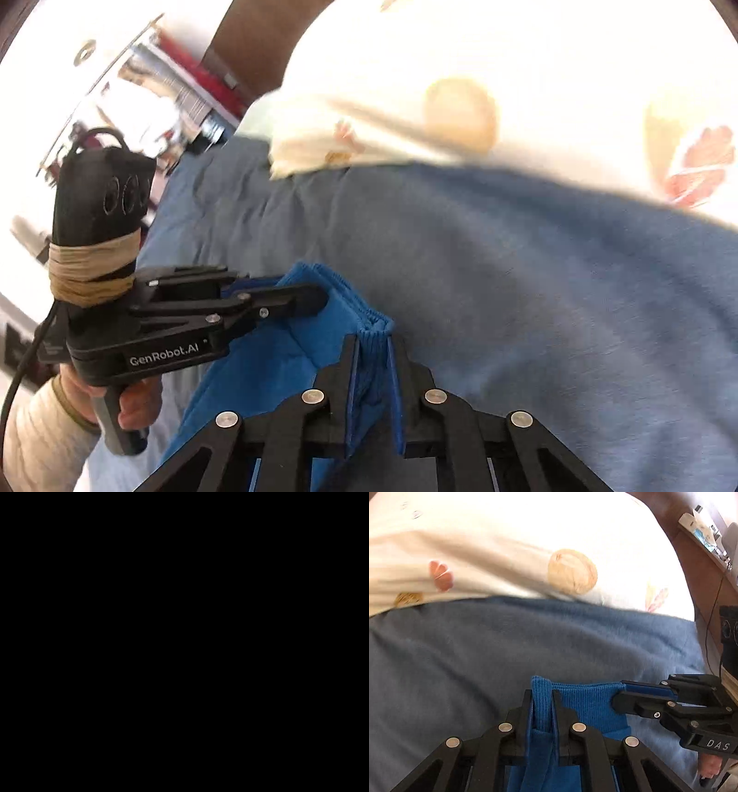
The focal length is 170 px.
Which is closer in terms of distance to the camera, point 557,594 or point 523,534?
point 523,534

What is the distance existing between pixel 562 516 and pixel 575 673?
6.52 inches

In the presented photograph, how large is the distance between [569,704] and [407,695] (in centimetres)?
14.7

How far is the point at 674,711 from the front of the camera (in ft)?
0.310

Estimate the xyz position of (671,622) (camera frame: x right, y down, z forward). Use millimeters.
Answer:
(188, -33, 224)

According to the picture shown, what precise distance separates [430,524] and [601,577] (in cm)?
19.3

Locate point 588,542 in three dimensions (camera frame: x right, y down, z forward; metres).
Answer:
(0.040, -0.109, 0.162)

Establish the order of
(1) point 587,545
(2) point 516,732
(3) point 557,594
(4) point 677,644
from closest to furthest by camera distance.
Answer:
(2) point 516,732, (1) point 587,545, (3) point 557,594, (4) point 677,644

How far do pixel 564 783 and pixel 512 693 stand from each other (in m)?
0.091

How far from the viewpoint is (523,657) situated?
0.514 ft

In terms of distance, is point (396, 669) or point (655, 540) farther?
point (655, 540)

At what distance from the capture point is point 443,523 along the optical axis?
112 millimetres

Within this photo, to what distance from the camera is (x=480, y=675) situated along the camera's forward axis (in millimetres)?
139

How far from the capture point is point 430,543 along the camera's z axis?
0.384 ft

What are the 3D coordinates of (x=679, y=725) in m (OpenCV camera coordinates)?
(0.086, 0.054, 0.083)

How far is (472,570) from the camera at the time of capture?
5.93 inches

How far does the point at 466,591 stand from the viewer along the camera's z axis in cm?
16.6

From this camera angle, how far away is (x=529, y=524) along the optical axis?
0.140 m

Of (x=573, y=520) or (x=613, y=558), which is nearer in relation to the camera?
(x=573, y=520)

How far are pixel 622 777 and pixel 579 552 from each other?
188 mm

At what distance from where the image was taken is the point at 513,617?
0.172m

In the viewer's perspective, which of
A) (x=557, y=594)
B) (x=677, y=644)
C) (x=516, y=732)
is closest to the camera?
(x=516, y=732)
